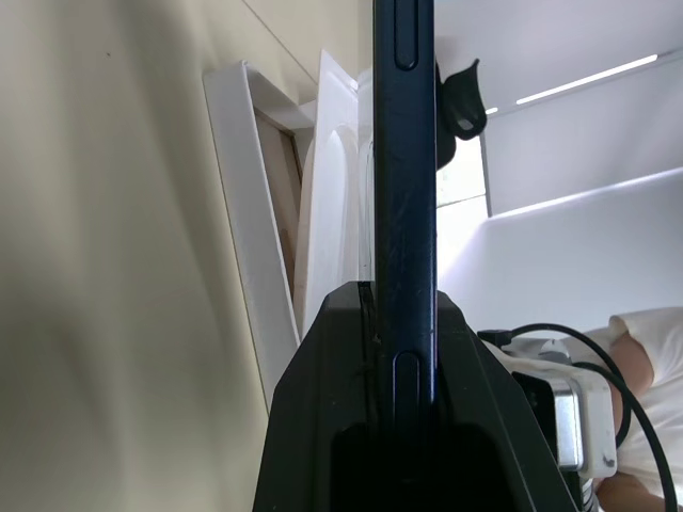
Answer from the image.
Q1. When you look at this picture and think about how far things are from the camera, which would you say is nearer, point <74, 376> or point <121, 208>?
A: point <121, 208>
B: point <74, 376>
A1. B: point <74, 376>

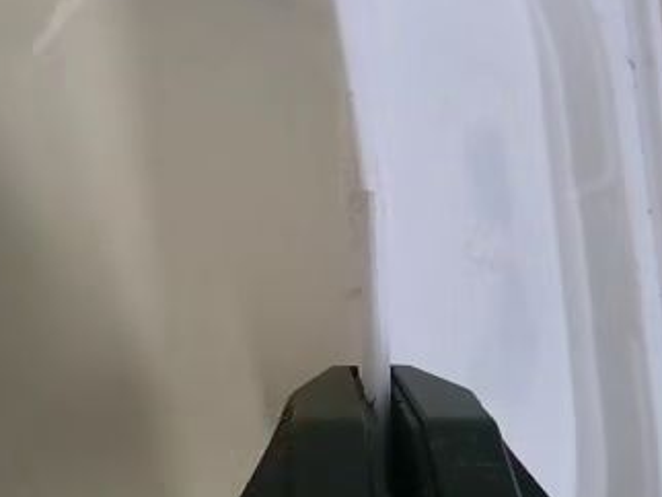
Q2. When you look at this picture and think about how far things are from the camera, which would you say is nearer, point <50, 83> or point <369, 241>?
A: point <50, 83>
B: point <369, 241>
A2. B: point <369, 241>

